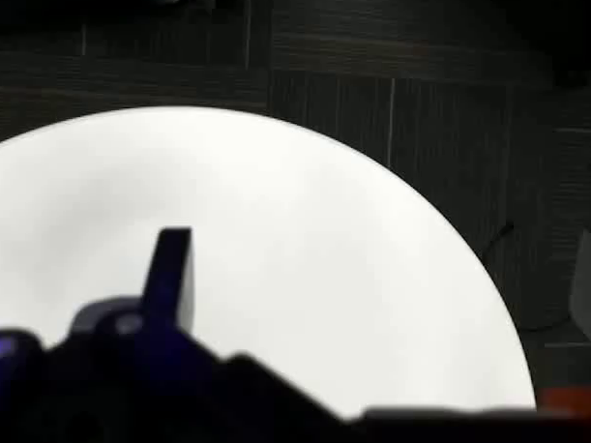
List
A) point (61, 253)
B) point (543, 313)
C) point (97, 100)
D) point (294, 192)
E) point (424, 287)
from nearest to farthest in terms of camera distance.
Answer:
point (61, 253)
point (294, 192)
point (424, 287)
point (97, 100)
point (543, 313)

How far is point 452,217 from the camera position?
1432mm

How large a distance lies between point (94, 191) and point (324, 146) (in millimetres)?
174

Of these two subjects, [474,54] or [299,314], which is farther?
[474,54]

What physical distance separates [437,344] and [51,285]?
30.5cm

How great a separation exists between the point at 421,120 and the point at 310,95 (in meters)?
0.23

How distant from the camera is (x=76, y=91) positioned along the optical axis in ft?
3.83

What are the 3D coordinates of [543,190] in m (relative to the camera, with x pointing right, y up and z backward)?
(0.504, 0.067, -1.490)

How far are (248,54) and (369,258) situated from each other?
2.603 ft

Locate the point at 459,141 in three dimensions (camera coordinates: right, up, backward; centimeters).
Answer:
(32.4, 16.0, -142.2)

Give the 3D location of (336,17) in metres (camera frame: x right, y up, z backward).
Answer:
(0.076, 0.384, -1.321)

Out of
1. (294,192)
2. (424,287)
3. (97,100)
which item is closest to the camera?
(294,192)

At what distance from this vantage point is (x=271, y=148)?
1.725 feet

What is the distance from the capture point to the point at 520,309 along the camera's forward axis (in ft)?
4.93

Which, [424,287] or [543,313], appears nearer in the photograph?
[424,287]

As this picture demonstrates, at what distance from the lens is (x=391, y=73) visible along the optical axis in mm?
1366

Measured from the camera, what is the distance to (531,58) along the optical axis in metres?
1.46

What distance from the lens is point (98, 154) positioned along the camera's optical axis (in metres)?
0.49

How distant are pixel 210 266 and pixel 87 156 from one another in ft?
0.39

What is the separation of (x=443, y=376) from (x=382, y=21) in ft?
3.00

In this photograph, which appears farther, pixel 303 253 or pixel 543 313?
pixel 543 313

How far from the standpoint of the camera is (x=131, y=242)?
0.50 meters

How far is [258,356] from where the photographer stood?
1.780ft
